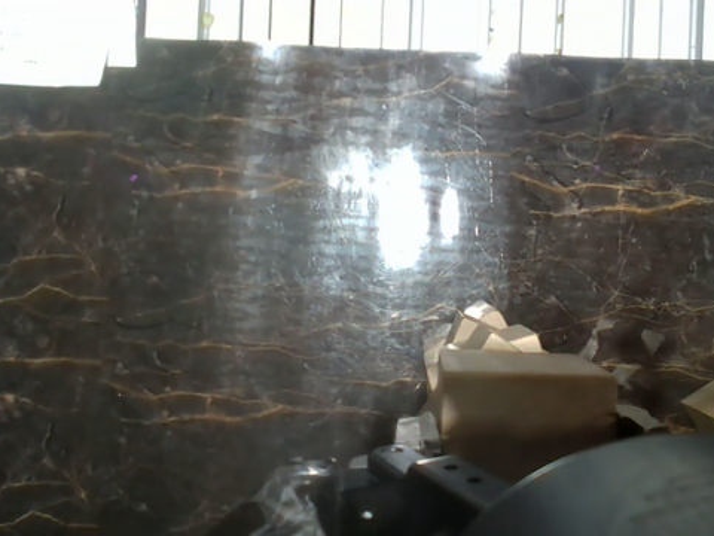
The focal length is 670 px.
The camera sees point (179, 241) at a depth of 17.6 in.
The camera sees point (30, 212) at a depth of 17.9 in.
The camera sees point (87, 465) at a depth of 17.7 in.
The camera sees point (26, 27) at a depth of 18.0 in.
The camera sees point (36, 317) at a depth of 17.9 in.
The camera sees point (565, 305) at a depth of 16.8 in.
